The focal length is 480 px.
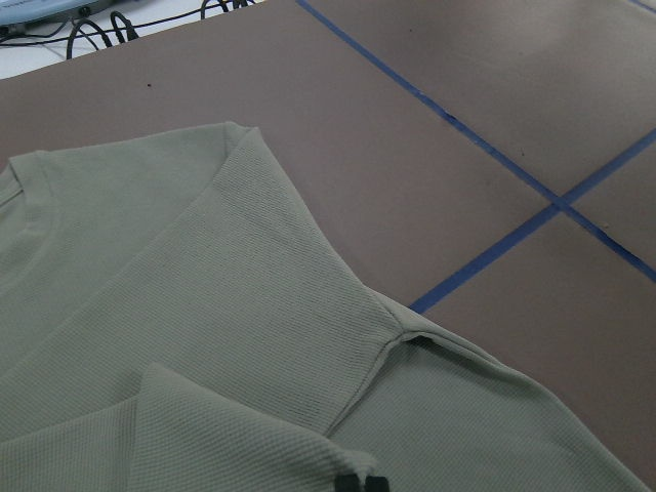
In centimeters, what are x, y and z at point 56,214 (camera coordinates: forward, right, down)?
(35.2, -20.1, -2.5)

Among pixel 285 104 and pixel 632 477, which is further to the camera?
pixel 285 104

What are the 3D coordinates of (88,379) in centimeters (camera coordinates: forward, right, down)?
(28.1, -14.2, 7.7)

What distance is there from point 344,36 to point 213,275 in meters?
0.333

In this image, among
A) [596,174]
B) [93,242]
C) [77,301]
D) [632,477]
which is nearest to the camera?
[632,477]

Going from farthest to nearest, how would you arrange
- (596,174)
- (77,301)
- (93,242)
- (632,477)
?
(596,174) > (93,242) > (77,301) > (632,477)

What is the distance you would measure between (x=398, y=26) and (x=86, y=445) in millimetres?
509

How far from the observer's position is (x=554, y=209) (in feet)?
1.291

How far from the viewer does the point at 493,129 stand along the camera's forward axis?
0.449m

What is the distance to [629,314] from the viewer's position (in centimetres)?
33.8

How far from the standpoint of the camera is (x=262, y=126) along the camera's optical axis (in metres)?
0.428

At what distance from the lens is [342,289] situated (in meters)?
0.330

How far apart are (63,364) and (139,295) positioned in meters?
0.060

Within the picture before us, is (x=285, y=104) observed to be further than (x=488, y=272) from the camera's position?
Yes

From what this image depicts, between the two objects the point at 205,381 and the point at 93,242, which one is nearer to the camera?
the point at 205,381

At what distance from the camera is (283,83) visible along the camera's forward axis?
467 millimetres

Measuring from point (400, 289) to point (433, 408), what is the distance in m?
0.085

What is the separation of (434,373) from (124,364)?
19.0cm

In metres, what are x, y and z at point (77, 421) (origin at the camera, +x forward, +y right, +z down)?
(0.266, -0.141, 0.097)

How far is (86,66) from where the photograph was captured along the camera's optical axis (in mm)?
460

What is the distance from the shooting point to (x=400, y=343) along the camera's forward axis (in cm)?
30.6

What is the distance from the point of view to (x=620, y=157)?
1.442 ft

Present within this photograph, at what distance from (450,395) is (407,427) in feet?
0.116
